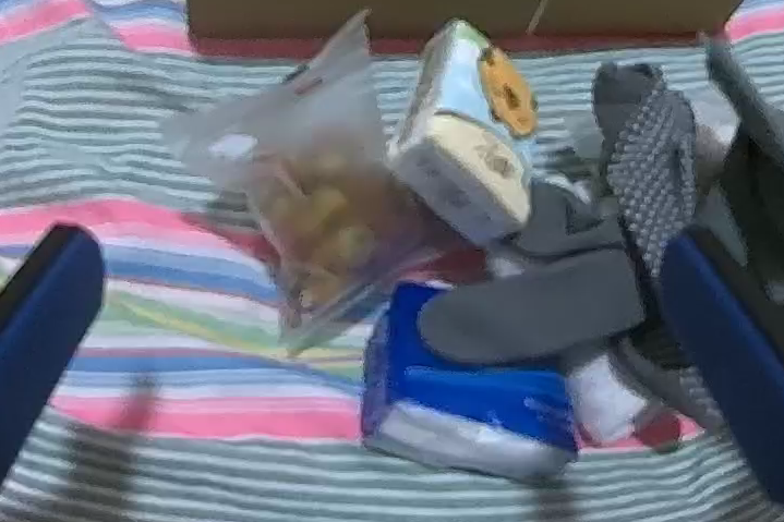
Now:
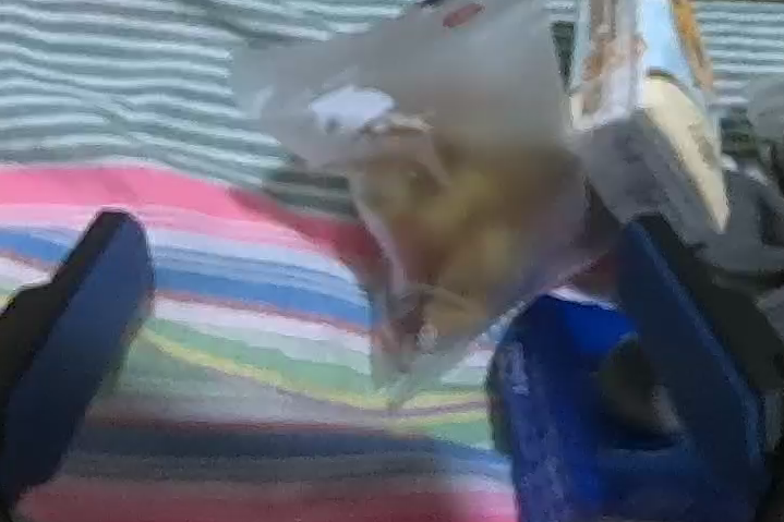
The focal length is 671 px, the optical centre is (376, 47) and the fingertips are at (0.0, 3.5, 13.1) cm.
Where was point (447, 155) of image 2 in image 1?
[300, 175]
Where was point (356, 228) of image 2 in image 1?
[260, 234]
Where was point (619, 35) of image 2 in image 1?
[430, 89]
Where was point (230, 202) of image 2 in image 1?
[180, 221]
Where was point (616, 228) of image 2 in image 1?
[446, 226]
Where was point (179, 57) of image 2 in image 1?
[146, 130]
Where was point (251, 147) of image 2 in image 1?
[194, 187]
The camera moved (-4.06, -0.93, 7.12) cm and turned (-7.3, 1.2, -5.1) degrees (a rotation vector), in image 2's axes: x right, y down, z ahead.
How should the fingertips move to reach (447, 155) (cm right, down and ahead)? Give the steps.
Same point in image 1: (300, 175)
Lens distortion: small
With the camera's turn undone = (300, 175) rotated by (7.3, -1.2, 5.1) degrees = (280, 81)
Disparity in x = 280 - 447 = -167 px
Pixels from centre = 280 - 376 = -96 px
Depth = (focal length * move right - pixels from centre * move ahead) / disparity = (671 * (-4.06) - (-96) * 7.12) / (-167) = (-2724.26 - (-683.52)) / (-167) = -2040.74 / (-167) = 12.2 cm
Right of the camera = (x - centre x) * depth / focal length = (447 - 376) * 12.2 / 671 = 1.3 cm
Down from the camera = (y - centre y) * depth / focal length = (155 - 47) * 12.2 / 671 = 2.0 cm
Offset = (right, down, depth) - fingertips = (1.3, 2.0, 12.2) - (0.0, 3.5, 13.1) = (1.3, -1.5, -0.9) cm
Between the fingers? maybe
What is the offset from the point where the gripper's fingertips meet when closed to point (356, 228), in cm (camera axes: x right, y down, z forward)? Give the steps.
Same point in image 1: (260, 234)
Lens distortion: small
With the camera's turn undone = (260, 234) rotated by (7.3, -1.2, 5.1) degrees = (237, 134)
Disparity in x = 237 - 356 = -119 px
Pixels from centre = 237 - 376 = -139 px
Depth = (focal length * move right - pixels from centre * move ahead) / disparity = (671 * (-4.06) - (-139) * 7.12) / (-119) = (-2724.26 - (-989.68)) / (-119) = -1734.58 / (-119) = 14.6 cm
Right of the camera = (x - centre x) * depth / focal length = (356 - 376) * 14.6 / 671 = -0.4 cm
Down from the camera = (y - centre y) * depth / focal length = (228 - 47) * 14.6 / 671 = 3.9 cm
Offset = (right, down, depth) - fingertips = (-0.4, 3.9, 14.6) - (0.0, 3.5, 13.1) = (-0.4, 0.4, 1.5) cm
Between the fingers? maybe
